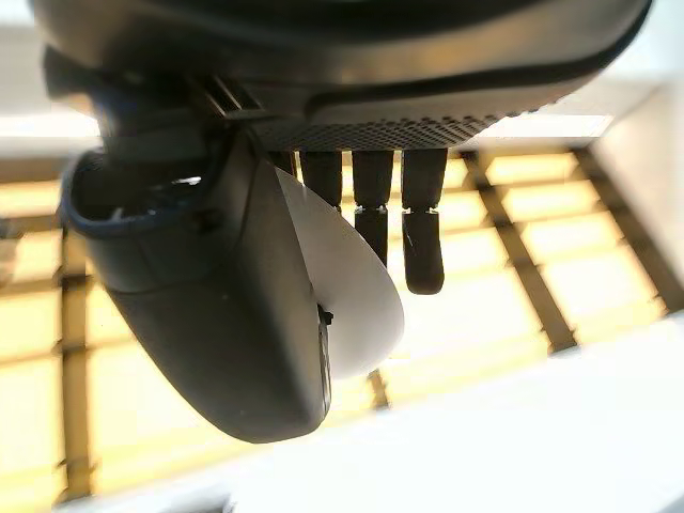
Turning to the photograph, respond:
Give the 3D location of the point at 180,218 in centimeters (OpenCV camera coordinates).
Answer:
(-2.3, -0.7, 4.6)

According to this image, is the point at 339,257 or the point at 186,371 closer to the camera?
the point at 186,371

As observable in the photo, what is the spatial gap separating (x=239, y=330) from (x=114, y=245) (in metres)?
0.03

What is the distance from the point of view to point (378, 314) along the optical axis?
132 millimetres

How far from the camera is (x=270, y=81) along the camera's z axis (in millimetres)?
47

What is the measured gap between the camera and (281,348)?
0.224ft

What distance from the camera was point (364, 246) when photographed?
0.11 meters

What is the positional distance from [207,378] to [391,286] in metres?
0.08

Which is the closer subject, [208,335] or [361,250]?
[208,335]

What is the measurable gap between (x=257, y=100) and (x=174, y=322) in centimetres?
4.0

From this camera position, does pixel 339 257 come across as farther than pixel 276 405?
Yes

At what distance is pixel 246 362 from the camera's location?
2.65 inches

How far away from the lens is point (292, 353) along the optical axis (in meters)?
0.07

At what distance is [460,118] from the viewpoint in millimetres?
63

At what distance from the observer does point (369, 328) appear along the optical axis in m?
0.13

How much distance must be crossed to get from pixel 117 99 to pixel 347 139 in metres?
0.05

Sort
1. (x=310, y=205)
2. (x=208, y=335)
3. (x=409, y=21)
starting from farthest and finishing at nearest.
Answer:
(x=310, y=205)
(x=208, y=335)
(x=409, y=21)

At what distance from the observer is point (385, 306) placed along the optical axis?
13.1 centimetres

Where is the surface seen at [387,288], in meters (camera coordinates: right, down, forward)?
(0.019, 0.008, 0.127)

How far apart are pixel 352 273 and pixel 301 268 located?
36mm

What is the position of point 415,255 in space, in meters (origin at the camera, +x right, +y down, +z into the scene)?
(0.033, -0.005, 0.142)

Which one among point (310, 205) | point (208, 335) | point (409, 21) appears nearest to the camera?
point (409, 21)
